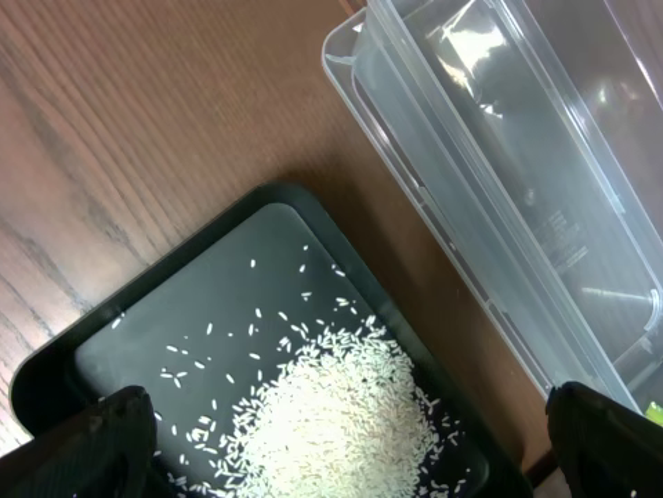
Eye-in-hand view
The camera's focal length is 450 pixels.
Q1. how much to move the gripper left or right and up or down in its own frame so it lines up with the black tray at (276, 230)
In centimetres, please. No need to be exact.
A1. left by 5 and down by 4

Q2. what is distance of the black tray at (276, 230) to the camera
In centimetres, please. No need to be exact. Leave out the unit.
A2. 28

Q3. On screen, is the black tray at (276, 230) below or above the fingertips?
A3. above

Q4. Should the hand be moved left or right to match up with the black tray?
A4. left

